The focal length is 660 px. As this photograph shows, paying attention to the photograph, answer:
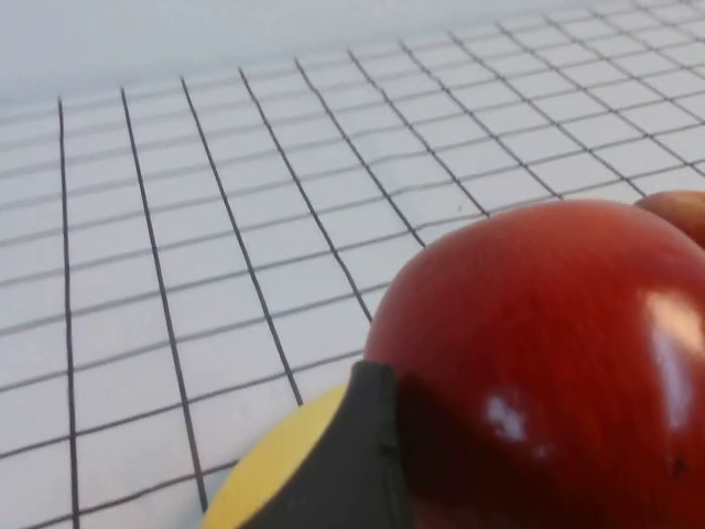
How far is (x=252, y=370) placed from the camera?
1.059 feet

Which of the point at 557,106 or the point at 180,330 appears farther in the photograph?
the point at 557,106

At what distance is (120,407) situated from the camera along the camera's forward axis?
1.027 feet

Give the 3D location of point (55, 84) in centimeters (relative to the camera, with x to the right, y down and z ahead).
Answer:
(-24.0, -15.5, 55.1)

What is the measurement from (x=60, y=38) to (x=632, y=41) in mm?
470

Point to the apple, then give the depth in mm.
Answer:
(551, 364), 91 mm

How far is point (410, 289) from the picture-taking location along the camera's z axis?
0.114 metres

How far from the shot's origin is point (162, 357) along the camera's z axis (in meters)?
0.334

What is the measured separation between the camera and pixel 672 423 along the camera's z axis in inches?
3.37

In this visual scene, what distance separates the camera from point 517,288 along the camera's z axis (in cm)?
9.9

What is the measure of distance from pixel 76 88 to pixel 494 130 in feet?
1.128

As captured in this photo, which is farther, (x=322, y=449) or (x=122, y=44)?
(x=122, y=44)

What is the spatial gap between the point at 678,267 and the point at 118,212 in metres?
0.383

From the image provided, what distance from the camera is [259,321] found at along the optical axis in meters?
0.349

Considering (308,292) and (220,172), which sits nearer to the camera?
(308,292)

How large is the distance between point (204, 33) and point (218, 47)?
16 millimetres

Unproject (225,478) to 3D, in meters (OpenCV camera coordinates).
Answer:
(-0.051, 0.086, 0.278)

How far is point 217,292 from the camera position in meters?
0.367
